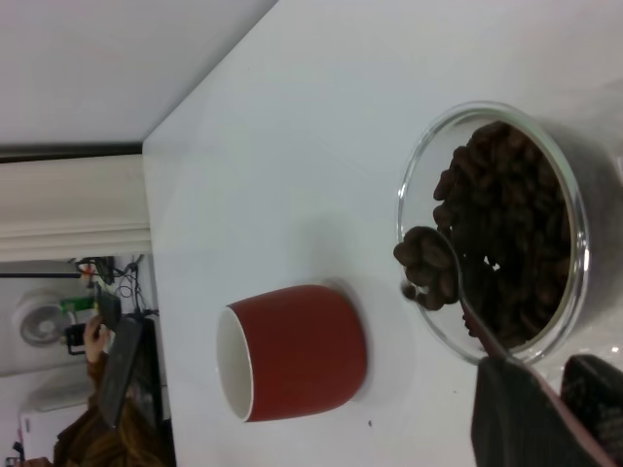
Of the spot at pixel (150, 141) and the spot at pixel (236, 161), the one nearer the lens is the spot at pixel (236, 161).
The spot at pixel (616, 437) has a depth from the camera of 106 millimeters.
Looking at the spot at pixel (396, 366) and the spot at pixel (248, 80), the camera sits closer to the spot at pixel (396, 366).
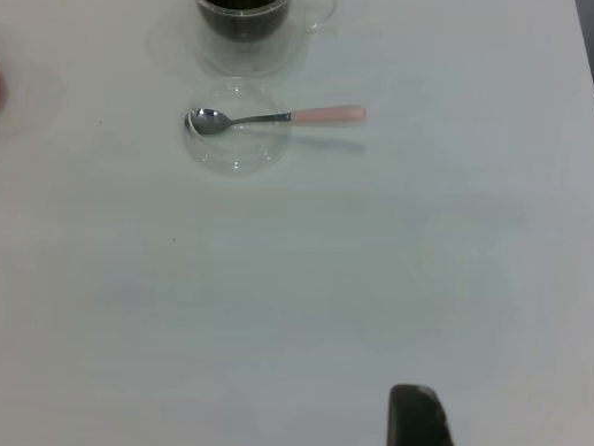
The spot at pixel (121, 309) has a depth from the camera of 486 millimeters.
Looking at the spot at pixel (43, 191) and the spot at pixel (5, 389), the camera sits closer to the spot at pixel (5, 389).
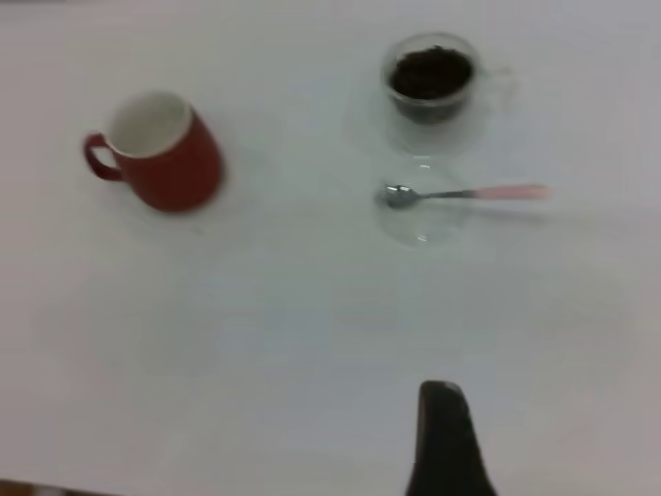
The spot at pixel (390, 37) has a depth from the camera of 657 millimeters.
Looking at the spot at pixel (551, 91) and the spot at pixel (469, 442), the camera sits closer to the spot at pixel (469, 442).
